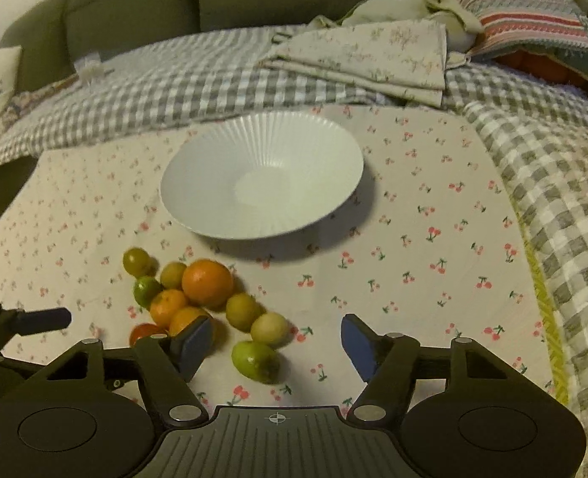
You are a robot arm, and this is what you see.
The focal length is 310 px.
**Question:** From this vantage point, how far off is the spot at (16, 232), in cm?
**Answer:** 36.3

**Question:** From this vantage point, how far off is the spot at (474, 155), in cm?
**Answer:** 31.1

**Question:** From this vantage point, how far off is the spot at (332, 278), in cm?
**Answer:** 26.2

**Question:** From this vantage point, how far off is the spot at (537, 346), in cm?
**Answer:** 18.0

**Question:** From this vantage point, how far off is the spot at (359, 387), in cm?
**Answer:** 20.0

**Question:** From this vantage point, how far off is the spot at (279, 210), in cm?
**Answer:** 30.9

